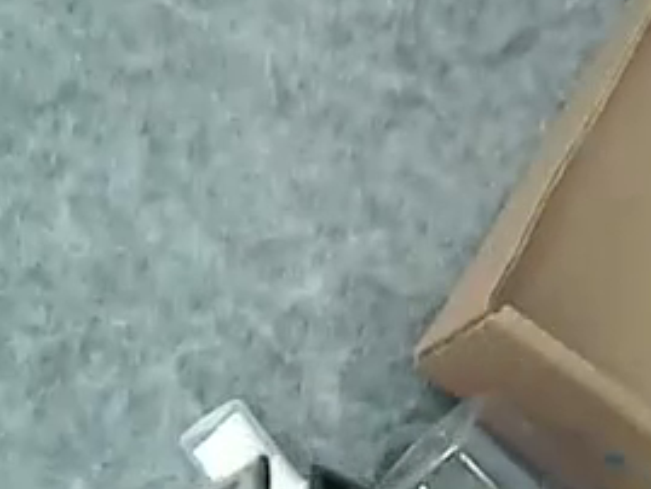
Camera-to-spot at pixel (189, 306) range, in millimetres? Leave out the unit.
262

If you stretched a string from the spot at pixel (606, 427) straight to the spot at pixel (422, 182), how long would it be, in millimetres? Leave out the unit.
88

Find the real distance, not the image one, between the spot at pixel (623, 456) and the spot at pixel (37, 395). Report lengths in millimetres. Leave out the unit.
131

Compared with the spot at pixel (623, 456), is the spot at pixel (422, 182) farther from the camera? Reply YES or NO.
YES

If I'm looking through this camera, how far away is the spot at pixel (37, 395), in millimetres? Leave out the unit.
248

